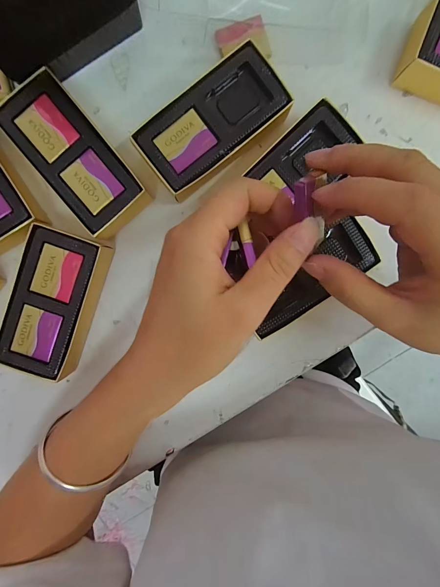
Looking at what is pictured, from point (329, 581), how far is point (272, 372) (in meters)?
0.136

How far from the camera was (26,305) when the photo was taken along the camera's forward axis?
223mm

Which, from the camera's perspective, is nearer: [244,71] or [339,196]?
[339,196]

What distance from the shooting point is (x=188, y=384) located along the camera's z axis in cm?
13.8

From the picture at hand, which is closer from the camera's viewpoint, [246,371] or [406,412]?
[246,371]

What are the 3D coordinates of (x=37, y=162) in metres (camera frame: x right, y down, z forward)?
(-0.136, -0.098, 0.214)

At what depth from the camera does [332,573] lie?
0.157 meters

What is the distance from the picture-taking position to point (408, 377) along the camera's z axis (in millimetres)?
1005

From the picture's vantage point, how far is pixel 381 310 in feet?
0.462

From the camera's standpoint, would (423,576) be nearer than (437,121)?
Yes

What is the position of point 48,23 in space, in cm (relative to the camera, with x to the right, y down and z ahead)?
(-11.3, -17.7, 18.8)

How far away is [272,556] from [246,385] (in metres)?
0.117

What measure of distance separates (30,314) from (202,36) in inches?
10.41

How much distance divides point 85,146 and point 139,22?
4.64 inches

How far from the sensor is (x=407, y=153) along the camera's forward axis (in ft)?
0.394

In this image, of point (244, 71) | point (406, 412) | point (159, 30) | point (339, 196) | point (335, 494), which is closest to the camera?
point (339, 196)

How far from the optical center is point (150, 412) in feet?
0.463

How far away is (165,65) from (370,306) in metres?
0.251

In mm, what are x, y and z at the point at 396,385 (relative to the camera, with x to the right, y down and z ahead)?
(636, 330, 1031)

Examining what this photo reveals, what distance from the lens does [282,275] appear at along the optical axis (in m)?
0.130

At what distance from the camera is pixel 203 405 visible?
10.43 inches

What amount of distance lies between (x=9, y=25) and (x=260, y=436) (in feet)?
1.205

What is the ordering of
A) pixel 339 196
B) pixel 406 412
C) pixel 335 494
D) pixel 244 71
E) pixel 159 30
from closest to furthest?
pixel 339 196
pixel 335 494
pixel 244 71
pixel 159 30
pixel 406 412
